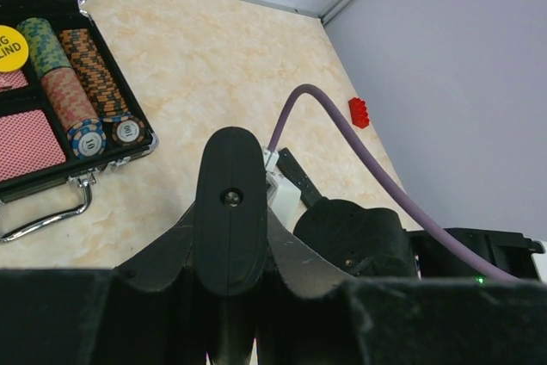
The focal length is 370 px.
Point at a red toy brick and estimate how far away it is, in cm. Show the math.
Location: (357, 104)
Edge pixels: (356, 97), (362, 128)
Apparent size = √((362 − 356)² + (128 − 97)²) = 32 px
Real size ≈ 7.1 cm
Depth = focal length × real size / apparent size = 370 × 7.1 / 32 = 82.1 cm
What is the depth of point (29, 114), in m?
0.39
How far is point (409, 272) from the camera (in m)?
0.24
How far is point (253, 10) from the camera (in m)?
0.77
